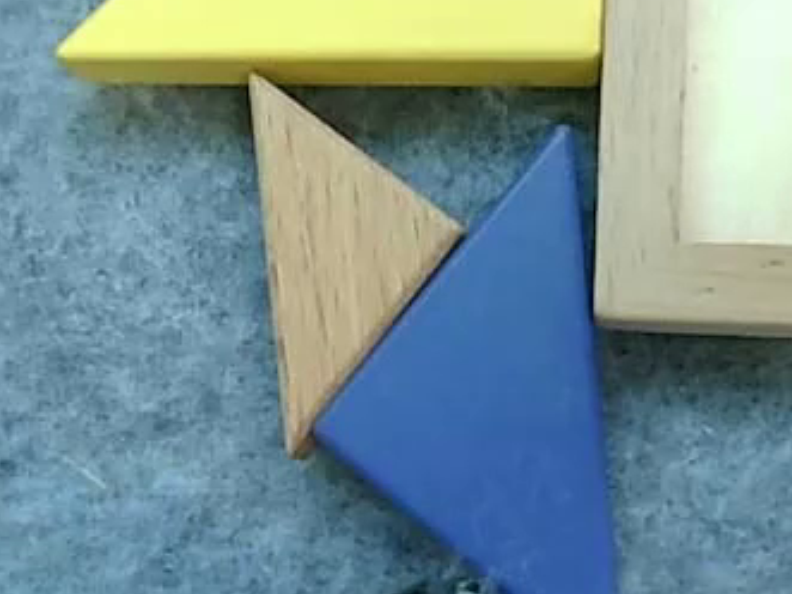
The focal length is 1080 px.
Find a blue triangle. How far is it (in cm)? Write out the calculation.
Pixel: (467, 417)
Edges: (316, 422), (599, 395)
Apparent size = sqrt((599 - 316)^2 + (422 - 395)^2) = 284 px
Real size ≈ 3.4 cm
Depth = focal length * real size / apparent size = 1080 * 3.4 / 284 = 12.9 cm
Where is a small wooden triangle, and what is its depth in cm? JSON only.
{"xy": [355, 243], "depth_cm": 13.0}
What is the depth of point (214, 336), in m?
0.139
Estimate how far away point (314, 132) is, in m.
0.132
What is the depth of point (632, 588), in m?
0.132
